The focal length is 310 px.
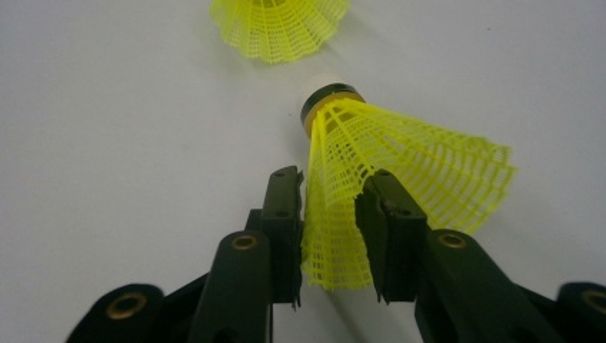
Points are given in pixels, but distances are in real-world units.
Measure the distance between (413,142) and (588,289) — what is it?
0.06 meters

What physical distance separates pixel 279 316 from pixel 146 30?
7.02 inches

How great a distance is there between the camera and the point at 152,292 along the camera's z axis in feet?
0.19

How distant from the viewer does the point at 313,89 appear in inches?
5.62

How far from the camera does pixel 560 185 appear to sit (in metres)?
0.12

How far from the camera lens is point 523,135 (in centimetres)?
13.4

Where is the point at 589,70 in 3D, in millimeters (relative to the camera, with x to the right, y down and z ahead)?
(136, -48, 147)

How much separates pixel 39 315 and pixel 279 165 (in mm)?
107

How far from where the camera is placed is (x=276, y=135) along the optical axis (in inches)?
5.64

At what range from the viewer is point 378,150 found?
0.11 metres

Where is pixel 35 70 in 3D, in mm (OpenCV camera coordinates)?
(-155, -58, 179)

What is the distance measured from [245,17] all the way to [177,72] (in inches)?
1.82

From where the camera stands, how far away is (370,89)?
151 mm

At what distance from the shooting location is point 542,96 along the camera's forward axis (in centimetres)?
14.2

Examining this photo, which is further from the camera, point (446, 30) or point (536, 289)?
point (446, 30)

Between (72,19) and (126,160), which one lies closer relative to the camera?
(126,160)

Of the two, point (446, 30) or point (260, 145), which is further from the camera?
point (446, 30)
